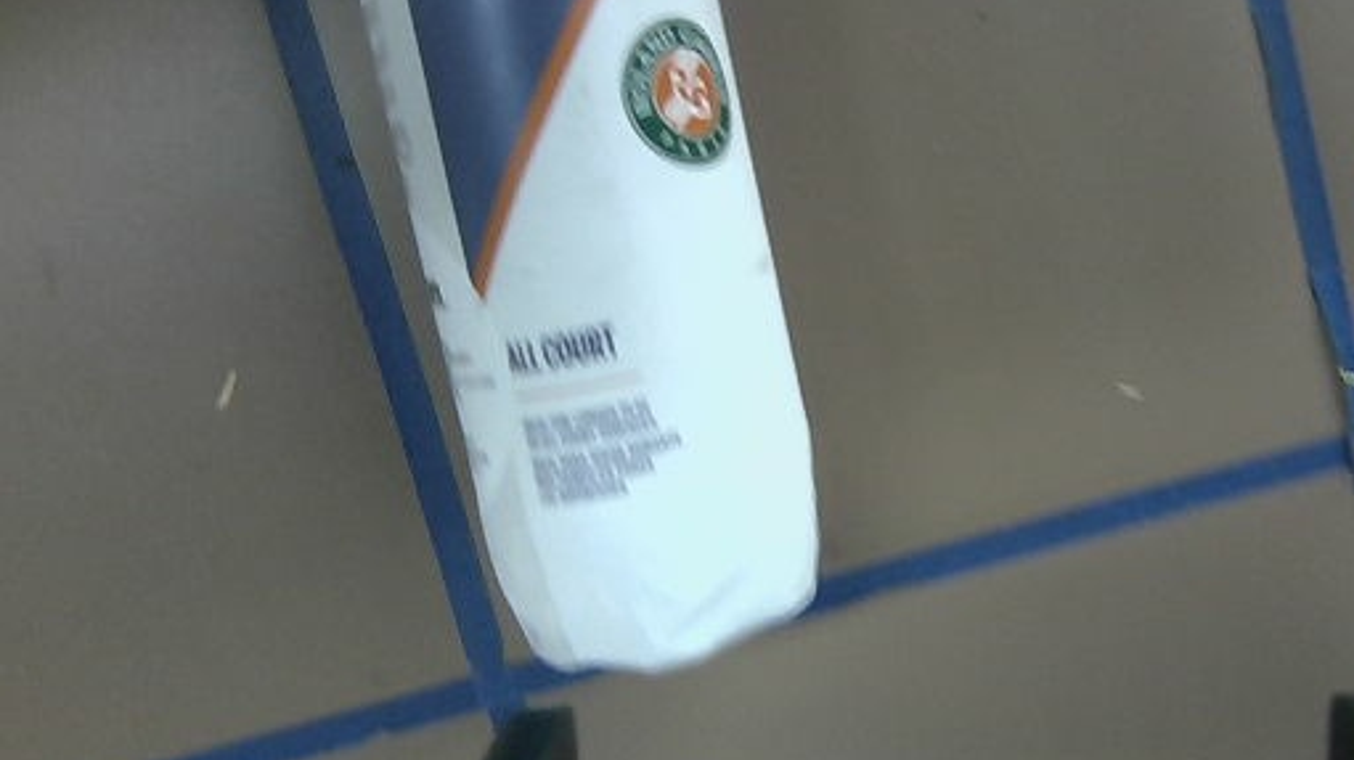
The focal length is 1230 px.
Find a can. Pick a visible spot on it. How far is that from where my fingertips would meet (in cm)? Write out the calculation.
Where the fingertips would meet: pixel (945, 730), depth: about 16.0 cm
Can: pixel (571, 231), depth: about 23.5 cm
Ahead = object depth - fingertip depth = 23.5 - 16.0 = 7.5 cm
Right of the fingertips: about -6.6 cm
Down from the fingertips: about -6.8 cm
Total distance = sqrt(ahead^2 + right^2 + down^2) = sqrt(7.5^2 + (-6.6)^2 + (-6.8)^2) = 12.1 cm
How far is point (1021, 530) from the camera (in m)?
0.325
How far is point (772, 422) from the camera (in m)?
0.262
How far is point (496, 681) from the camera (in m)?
0.317
